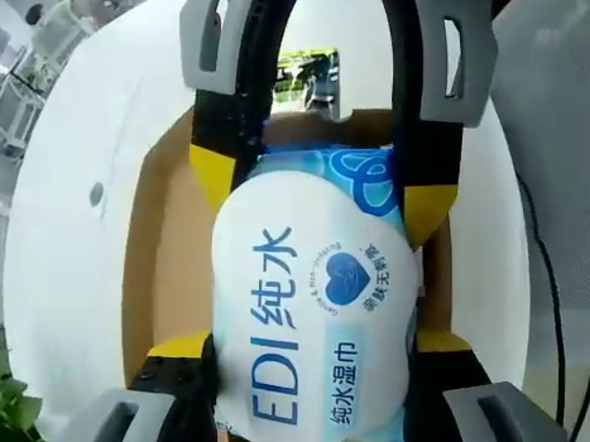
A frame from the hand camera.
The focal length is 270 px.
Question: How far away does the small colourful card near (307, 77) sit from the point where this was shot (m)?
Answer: 0.308 m.

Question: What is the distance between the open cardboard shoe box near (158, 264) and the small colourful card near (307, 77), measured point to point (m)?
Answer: 0.291 m.

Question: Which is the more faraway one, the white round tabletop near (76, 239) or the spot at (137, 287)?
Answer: The white round tabletop near (76, 239).

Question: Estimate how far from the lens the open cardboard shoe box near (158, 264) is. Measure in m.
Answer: 0.278 m.

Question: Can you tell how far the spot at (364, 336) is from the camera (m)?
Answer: 0.080 m.

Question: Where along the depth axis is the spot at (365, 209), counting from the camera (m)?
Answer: 0.093 m.

